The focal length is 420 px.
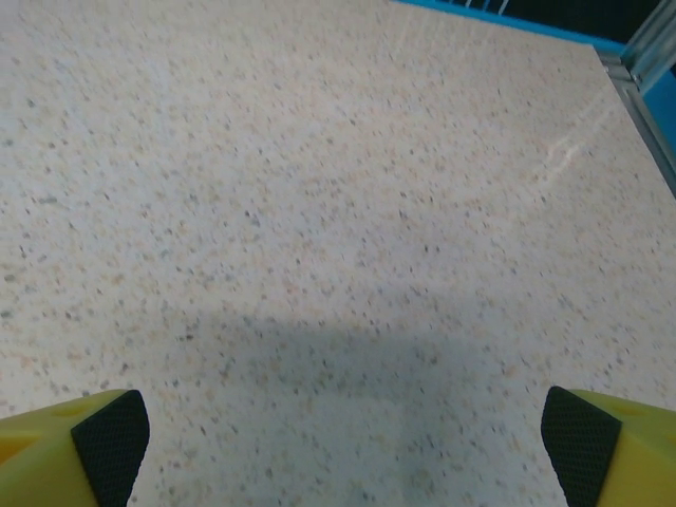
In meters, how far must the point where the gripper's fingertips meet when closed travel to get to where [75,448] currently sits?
0.052

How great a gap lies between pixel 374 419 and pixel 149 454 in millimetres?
89

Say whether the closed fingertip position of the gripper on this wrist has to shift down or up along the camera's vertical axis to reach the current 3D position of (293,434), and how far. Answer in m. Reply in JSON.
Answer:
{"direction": "down", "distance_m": 0.037}

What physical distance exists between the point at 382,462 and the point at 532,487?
2.61 inches

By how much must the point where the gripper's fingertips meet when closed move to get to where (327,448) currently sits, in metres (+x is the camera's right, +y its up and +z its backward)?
(-0.006, -0.043, -0.074)

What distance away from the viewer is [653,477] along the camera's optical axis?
0.062 meters

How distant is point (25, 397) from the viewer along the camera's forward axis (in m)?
0.156

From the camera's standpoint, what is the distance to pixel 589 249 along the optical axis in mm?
257

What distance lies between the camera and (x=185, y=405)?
165 mm

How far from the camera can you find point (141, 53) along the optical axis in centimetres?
27.6

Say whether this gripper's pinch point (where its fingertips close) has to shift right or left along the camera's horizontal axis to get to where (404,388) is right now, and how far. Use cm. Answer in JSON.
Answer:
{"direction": "right", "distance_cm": 2.8}

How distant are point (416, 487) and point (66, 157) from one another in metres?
0.236

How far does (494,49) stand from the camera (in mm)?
371

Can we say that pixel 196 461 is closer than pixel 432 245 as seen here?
Yes

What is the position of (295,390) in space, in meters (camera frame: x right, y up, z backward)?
(-0.019, -0.057, -0.177)

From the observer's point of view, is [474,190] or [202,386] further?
[474,190]

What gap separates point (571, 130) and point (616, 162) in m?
0.041

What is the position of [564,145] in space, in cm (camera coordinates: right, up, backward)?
(17.1, 8.6, -31.2)

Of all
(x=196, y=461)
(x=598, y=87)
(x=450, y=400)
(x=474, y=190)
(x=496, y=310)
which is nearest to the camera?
(x=196, y=461)

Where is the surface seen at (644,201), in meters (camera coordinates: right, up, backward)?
(0.220, 0.041, -0.295)

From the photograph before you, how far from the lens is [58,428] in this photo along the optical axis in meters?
0.071

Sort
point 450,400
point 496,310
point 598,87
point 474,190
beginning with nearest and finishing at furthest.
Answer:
point 450,400 → point 496,310 → point 474,190 → point 598,87

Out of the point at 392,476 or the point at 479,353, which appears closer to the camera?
the point at 392,476

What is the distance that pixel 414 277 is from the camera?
0.724 ft

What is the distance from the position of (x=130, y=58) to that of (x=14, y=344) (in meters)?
0.198

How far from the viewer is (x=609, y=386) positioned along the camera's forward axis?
0.208m

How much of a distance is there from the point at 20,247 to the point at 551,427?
22.0cm
